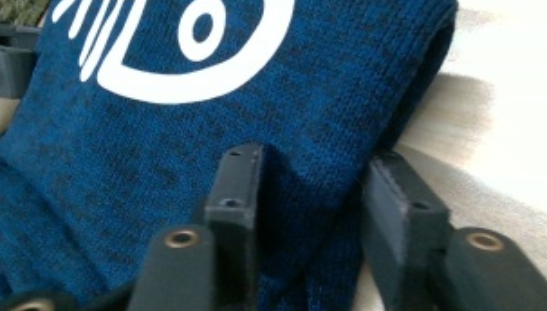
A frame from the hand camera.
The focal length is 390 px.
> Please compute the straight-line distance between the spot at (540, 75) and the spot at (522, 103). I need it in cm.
0.9 centimeters.
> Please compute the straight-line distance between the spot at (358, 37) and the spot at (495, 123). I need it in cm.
4.4 centimeters.
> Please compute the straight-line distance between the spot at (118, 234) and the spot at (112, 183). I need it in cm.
1.8 centimeters.
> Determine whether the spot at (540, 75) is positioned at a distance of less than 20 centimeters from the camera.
Yes.
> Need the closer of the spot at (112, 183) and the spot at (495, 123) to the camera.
The spot at (495, 123).
